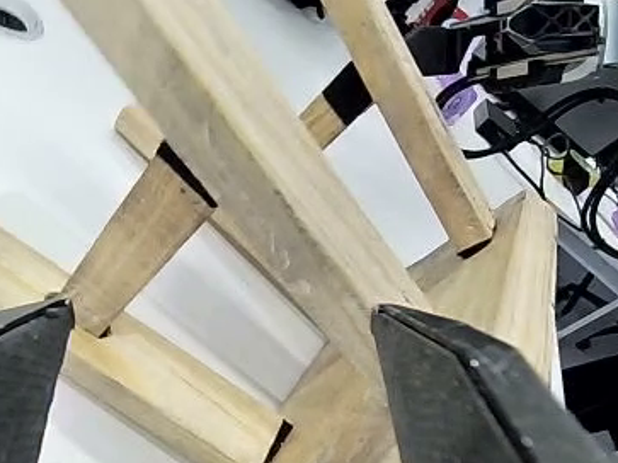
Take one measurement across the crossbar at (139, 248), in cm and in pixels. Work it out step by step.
Actual size ≈ 2.6 cm
Endpoints: (107, 224), (163, 266)
Apparent size = √((163 − 107)² + (266 − 224)²) = 70 px
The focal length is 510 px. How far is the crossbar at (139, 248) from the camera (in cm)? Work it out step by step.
Depth = focal length × actual size ÷ apparent size = 510 × 2.6 ÷ 70 = 18.9 cm
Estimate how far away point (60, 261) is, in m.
0.272
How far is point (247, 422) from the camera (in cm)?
24.1
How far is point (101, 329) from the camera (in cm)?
22.5
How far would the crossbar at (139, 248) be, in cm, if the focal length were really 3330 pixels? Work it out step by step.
Depth = focal length × actual size ÷ apparent size = 3330 × 2.6 ÷ 70 = 123.7 cm
